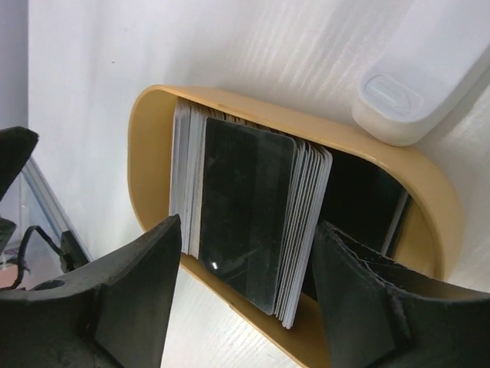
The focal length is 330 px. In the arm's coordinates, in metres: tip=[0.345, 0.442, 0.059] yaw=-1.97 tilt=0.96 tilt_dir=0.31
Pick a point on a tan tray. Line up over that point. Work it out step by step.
Tan tray: at (152, 155)
Spot straight below the gripper: (253, 217)
Gap right in the picture ≈ -0.104 m
Gap up in the picture ≈ 0.018 m
Picture right, in the arm's axes = (cos(yaw), sin(yaw)) = (cos(-1.97), sin(-1.97)) = (-0.389, -0.921)
Picture up, in the arm's axes = (-sin(yaw), cos(yaw)) = (0.921, -0.389)
Move = gap right × picture right + gap up × picture up = -0.104 × (-0.389, -0.921) + 0.018 × (0.921, -0.389) = (0.057, 0.089) m
Goal = tip + move = (0.345, 0.442) + (0.057, 0.089) = (0.402, 0.531) m
Length of the move = √(0.057² + 0.089²) = 0.106 m
Lined up already (within 0.02 m)? 0.106 ≥ 0.02, so no
